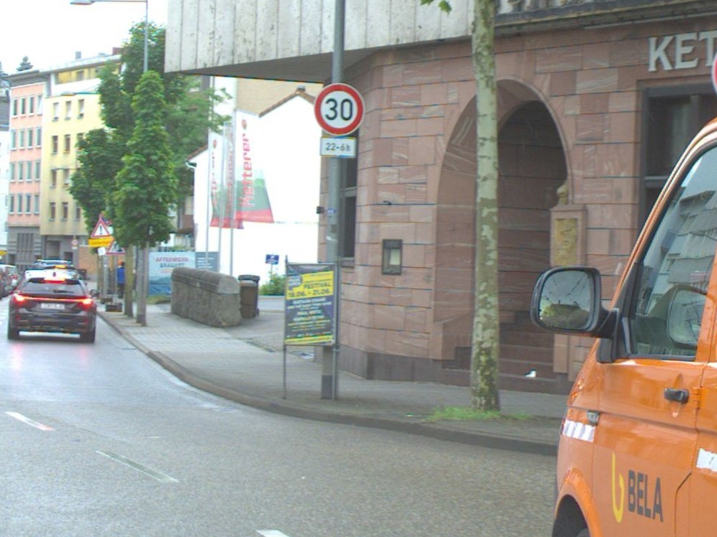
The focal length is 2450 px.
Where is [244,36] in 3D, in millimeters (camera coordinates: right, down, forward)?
(-1723, -3495, 37109)

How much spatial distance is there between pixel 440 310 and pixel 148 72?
3992 cm

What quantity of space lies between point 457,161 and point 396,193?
161 centimetres

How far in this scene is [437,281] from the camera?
32.5m

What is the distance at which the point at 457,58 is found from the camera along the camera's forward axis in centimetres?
3221

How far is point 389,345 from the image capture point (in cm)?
3357

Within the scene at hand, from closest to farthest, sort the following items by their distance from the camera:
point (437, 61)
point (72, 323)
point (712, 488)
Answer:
point (712, 488), point (437, 61), point (72, 323)

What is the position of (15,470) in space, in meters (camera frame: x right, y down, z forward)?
(-2.31, 1.35, 16.41)

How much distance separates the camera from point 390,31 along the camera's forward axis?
33.2 meters

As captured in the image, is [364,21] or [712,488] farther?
[364,21]

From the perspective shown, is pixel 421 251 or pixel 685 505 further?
pixel 421 251

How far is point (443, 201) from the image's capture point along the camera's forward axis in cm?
3243

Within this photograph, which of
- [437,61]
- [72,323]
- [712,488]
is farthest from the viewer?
[72,323]

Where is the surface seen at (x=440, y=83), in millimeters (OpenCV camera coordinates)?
(1088, -2445, 32496)

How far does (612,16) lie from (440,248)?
5.06 m

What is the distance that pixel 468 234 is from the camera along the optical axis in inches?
1262

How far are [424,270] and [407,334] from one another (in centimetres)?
93

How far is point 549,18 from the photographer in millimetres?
29775

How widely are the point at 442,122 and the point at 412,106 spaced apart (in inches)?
29.7

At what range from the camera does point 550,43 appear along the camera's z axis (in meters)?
30.3

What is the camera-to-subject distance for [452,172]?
32.3m

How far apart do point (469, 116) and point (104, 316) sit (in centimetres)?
1984
